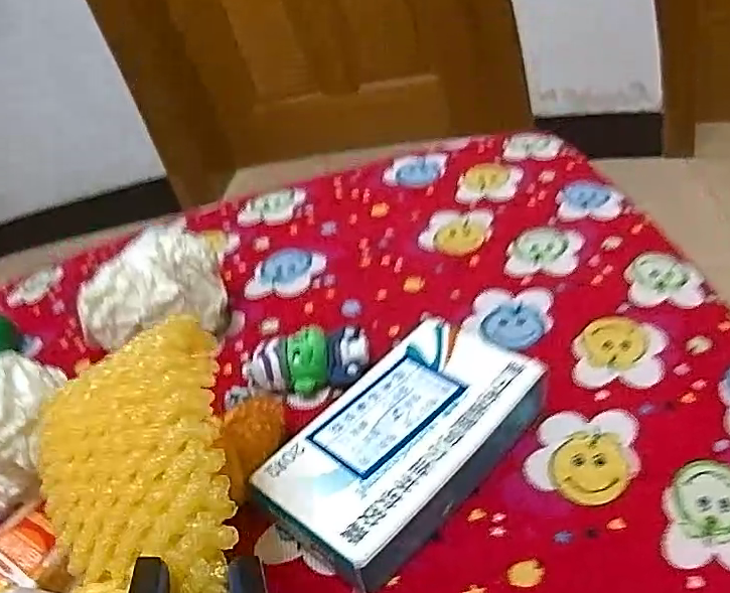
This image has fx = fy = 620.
**Question:** What's the distance to the point at (473, 467) from the camera position? Report lengths in inches. Reply in plain English.
**Answer:** Relative to the camera, the point at (473, 467) sits at a depth of 6.9 inches.

**Question:** What's the distance to the point at (365, 583) from the camera position? Report lengths in inches. Reply in plain English.
**Answer:** Relative to the camera, the point at (365, 583) sits at a depth of 6.1 inches.

**Question:** What's the distance to the point at (450, 457) from the camera position? Report lengths in inches. Reply in plain English.
**Answer:** Relative to the camera, the point at (450, 457) sits at a depth of 6.8 inches.

**Question:** What's the distance to the point at (50, 76) from the camera position? Report lengths in inches. Reply in plain English.
**Answer:** Relative to the camera, the point at (50, 76) sits at a depth of 57.8 inches.

**Question:** What's the distance to the point at (193, 383) from the camera position? Report lengths in inches. Reply in plain English.
**Answer:** Relative to the camera, the point at (193, 383) sits at a depth of 5.3 inches.

**Question:** What's the distance to the point at (262, 207) from the camera position? Report lengths in inches. Reply in plain English.
**Answer:** Relative to the camera, the point at (262, 207) sits at a depth of 14.3 inches.

